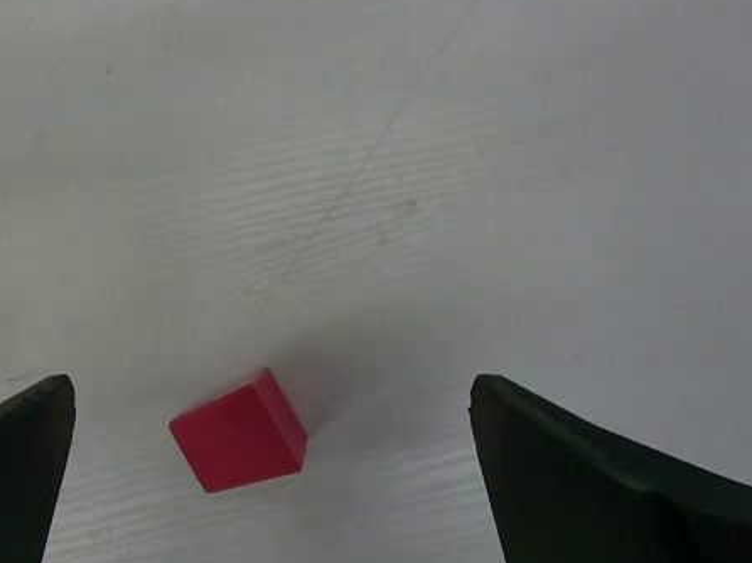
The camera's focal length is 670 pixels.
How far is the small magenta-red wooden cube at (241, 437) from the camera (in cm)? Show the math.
Real size ≈ 3.0 cm
Edge pixels: (219, 397), (265, 481)
Apparent size = sqrt((265 - 219)^2 + (481 - 397)^2) = 96 px
Distance from the camera = focal length * real size / apparent size = 670 * 3.0 / 96 = 20.9 cm
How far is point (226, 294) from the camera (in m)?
0.231
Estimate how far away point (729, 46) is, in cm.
21.6
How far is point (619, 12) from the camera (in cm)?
21.9
